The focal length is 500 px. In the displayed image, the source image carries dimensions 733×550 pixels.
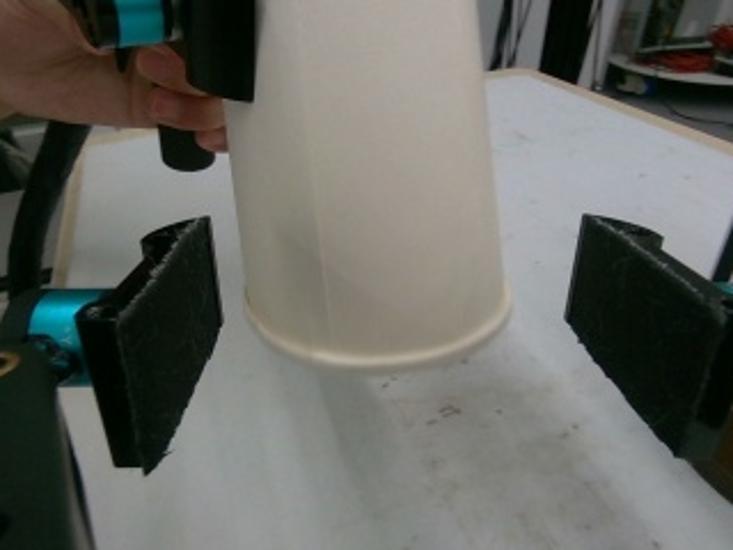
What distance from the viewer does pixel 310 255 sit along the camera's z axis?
0.10 m

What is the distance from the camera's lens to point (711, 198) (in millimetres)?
356

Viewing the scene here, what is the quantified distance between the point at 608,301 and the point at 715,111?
2.94 metres

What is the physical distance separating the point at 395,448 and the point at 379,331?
0.357ft

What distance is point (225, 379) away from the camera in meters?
0.23

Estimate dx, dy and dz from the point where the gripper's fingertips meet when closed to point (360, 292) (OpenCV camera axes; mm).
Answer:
(-7, -3, -8)

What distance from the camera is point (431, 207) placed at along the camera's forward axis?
0.334ft

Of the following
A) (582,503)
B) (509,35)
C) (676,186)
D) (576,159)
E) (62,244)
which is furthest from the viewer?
(509,35)

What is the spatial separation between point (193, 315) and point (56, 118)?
0.572 ft

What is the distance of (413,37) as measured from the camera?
0.301 feet

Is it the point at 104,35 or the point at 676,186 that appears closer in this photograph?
the point at 104,35

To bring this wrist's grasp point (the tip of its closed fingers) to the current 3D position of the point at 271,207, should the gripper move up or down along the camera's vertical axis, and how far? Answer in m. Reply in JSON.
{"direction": "up", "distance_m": 0.021}

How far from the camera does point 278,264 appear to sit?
11.1cm

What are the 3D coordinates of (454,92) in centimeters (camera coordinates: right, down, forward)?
(1.8, -3.6, 9.9)

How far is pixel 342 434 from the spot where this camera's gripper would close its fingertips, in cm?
11.1

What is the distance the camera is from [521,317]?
0.26m

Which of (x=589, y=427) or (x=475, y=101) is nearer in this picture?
(x=475, y=101)

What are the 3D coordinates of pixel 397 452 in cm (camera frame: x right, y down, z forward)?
(1.2, 7.0, 19.7)

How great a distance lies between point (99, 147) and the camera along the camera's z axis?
0.47 meters

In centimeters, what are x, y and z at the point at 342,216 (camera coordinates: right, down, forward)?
(-0.5, -1.2, 10.1)

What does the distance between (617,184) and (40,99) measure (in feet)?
1.21

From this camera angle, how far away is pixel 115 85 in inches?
7.95

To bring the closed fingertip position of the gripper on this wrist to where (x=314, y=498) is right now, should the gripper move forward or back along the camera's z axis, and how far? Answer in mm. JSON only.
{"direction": "forward", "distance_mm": 70}

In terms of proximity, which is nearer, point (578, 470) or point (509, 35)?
point (578, 470)

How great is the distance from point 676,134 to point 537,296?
0.980 ft

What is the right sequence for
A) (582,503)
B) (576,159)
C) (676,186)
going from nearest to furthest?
(582,503)
(676,186)
(576,159)

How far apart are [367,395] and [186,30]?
0.17 m
